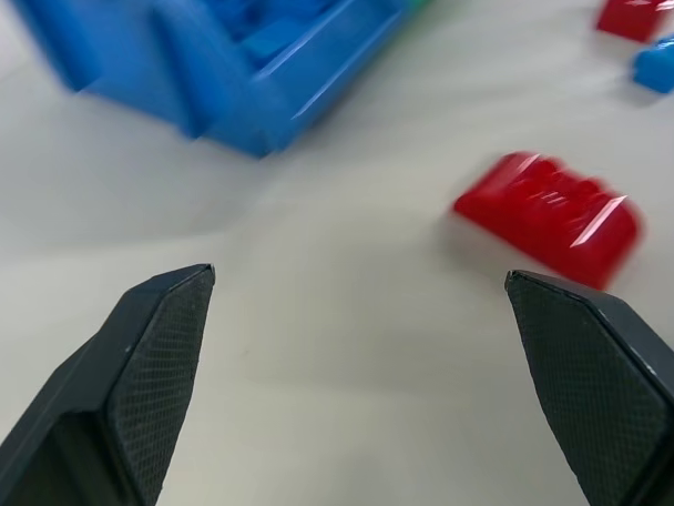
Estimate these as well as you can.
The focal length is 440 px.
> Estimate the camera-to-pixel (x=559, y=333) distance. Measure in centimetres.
Depth: 8.0 centimetres.
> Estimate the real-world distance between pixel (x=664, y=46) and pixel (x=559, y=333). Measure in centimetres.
About 21.6 centimetres, straight-line.
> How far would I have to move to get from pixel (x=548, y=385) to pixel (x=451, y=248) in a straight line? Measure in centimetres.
~8.4 centimetres
